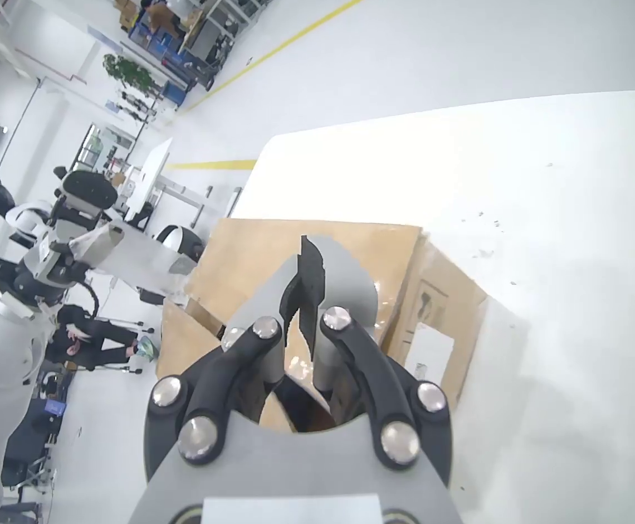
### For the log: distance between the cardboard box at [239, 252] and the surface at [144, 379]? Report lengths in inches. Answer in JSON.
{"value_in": 97.8}

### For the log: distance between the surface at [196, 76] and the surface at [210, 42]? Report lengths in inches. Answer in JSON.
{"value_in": 22.4}

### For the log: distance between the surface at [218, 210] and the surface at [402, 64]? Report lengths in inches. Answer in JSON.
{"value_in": 69.9}

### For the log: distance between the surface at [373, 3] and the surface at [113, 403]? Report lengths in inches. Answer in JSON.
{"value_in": 160.0}

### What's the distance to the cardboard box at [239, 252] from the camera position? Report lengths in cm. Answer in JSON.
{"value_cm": 30.1}

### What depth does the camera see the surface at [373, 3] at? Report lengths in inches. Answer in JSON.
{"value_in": 70.6}

